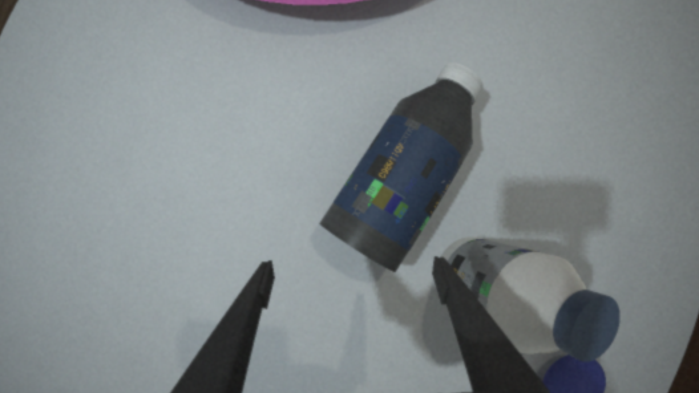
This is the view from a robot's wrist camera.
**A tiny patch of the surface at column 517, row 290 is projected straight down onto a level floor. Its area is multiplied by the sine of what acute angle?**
Approximately 27°

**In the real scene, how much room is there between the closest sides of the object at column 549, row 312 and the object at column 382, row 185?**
Approximately 32 mm

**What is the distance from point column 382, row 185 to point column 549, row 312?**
Approximately 109 mm

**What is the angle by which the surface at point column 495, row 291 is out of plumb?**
Approximately 0°

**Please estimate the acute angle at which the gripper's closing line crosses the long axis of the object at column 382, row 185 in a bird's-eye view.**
Approximately 55°

